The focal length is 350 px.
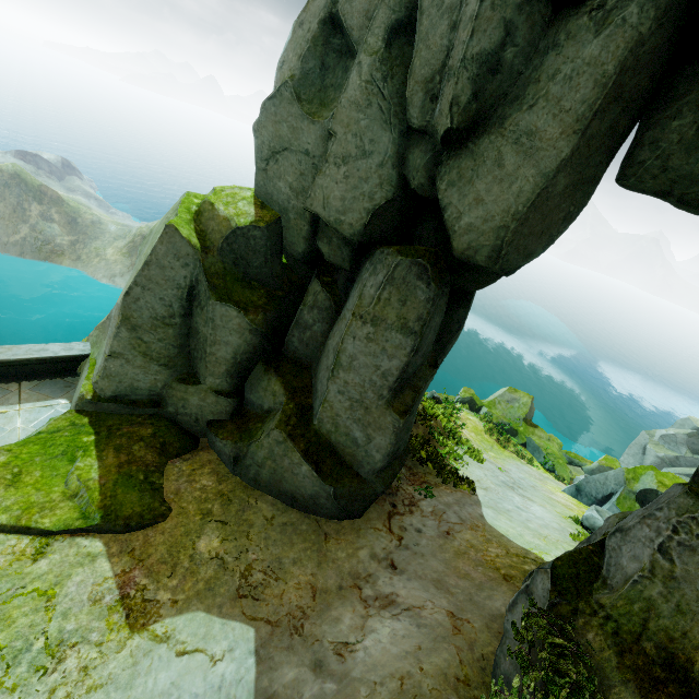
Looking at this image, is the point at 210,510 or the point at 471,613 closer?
the point at 471,613

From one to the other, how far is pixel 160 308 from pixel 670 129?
1064cm

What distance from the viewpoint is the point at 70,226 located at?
37.5 m

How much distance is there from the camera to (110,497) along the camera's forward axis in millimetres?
7543

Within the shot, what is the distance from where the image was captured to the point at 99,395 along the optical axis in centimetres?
954

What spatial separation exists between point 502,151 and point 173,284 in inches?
311

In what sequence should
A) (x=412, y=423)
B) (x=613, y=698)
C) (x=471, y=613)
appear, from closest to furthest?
(x=613, y=698), (x=471, y=613), (x=412, y=423)

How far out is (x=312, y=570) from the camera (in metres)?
7.91

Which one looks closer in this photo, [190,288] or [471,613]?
[471,613]

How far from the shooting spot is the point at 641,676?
3695 millimetres

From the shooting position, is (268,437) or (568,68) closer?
(568,68)

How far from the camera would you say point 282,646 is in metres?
6.53

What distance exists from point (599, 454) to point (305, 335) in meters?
46.6

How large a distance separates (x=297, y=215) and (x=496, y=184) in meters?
5.23

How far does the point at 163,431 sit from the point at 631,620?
10.0m

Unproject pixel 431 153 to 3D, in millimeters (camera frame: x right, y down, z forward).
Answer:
(1563, -3716, 6625)

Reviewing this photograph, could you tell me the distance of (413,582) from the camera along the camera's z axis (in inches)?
298

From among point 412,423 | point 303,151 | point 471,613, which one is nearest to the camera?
point 471,613

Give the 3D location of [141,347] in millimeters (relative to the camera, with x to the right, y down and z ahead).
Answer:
(-5572, -44, 9359)

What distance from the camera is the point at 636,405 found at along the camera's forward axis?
235ft

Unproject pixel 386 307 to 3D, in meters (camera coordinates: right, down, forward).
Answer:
(0.85, -0.98, 8.11)

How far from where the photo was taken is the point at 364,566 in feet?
26.7

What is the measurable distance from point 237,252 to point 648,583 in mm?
10085
